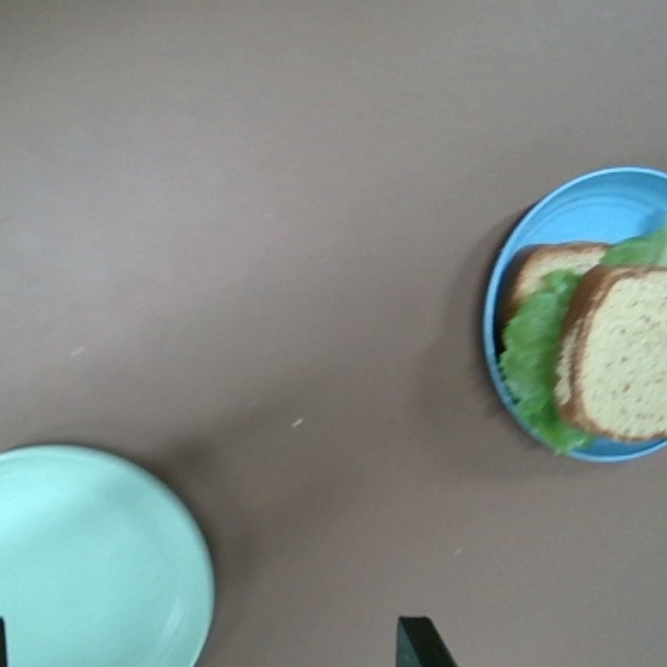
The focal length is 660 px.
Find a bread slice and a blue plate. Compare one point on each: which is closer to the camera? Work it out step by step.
Bread slice: at (647, 330), depth ≈ 40.6 cm
Blue plate: at (618, 203), depth ≈ 45.0 cm
Compare the depths: 40.6 < 45.0
Answer: bread slice
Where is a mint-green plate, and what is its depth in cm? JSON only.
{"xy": [60, 539], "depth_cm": 42.0}
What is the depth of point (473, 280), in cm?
45.0
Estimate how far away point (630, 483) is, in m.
0.491
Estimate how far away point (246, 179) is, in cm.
41.7
